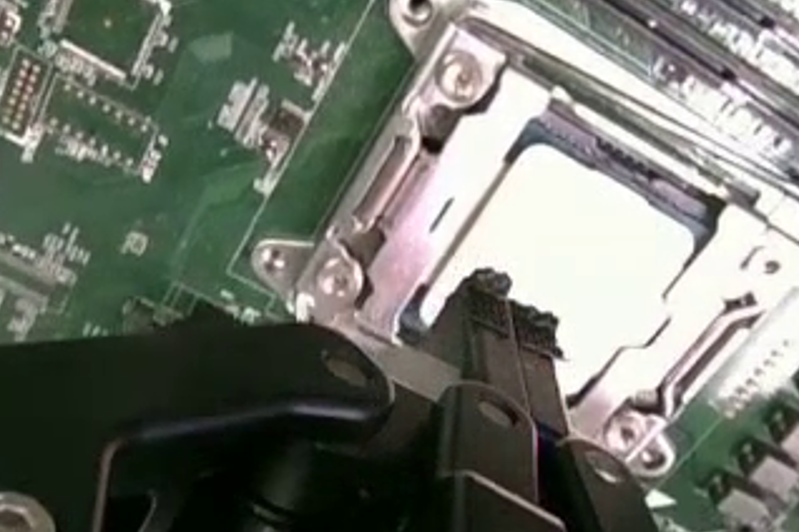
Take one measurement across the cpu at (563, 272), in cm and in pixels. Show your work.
Real span ≈ 4.2 cm
Edges: (473, 225), (660, 323)
Span in the image = √((660 - 473)² + (323 - 225)²) = 211 px
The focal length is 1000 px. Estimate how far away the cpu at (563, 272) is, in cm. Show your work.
Depth = focal length × real span / span in the image = 1000 × 4.2 / 211 = 19.9 cm
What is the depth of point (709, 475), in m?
0.23
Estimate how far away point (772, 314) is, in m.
0.20
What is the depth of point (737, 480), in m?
0.22
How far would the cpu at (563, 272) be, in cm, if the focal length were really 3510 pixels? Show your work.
Depth = focal length × real span / span in the image = 3510 × 4.2 / 211 = 69.9 cm
